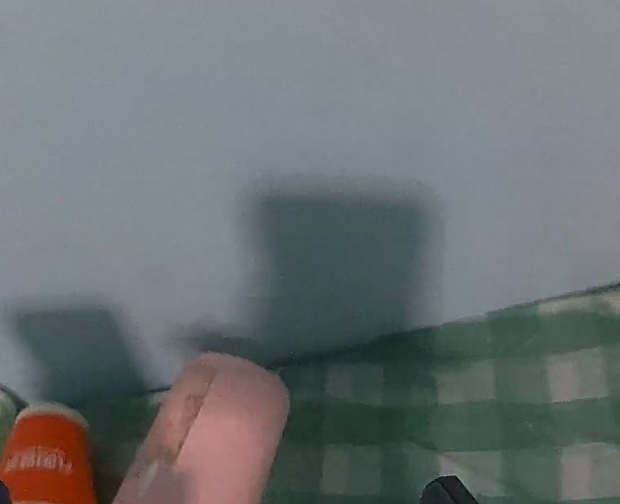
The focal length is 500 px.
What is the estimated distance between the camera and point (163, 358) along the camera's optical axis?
0.346 meters

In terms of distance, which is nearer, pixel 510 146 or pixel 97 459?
pixel 510 146

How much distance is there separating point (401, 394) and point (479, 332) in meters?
0.062

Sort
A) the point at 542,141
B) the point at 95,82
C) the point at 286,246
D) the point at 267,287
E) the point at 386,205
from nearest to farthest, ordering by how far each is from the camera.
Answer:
the point at 95,82 < the point at 542,141 < the point at 386,205 < the point at 286,246 < the point at 267,287

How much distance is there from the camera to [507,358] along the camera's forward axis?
0.895ft

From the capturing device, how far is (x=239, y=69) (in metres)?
0.199

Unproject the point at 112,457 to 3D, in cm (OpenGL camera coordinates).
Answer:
(-13.8, -14.5, -31.3)

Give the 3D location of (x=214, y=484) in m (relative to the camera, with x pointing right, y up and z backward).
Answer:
(-0.043, -0.110, -0.216)

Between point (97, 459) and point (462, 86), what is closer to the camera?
point (462, 86)

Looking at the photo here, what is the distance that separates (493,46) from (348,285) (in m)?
0.161

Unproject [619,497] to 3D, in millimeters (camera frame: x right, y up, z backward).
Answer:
(164, -111, -196)

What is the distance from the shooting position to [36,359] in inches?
13.57

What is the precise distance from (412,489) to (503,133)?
183 mm

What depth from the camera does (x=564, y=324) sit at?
27.3 cm

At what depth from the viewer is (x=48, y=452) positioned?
10.25 inches

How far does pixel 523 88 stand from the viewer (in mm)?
203

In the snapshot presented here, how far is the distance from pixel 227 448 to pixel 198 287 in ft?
0.340

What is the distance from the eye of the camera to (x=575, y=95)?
20.3 cm

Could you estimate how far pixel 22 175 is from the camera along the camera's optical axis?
0.226 m

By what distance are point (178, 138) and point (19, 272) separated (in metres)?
0.149

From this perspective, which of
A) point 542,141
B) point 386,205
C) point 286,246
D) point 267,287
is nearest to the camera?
point 542,141

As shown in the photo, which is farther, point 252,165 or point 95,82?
point 252,165

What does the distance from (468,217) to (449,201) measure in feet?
0.052
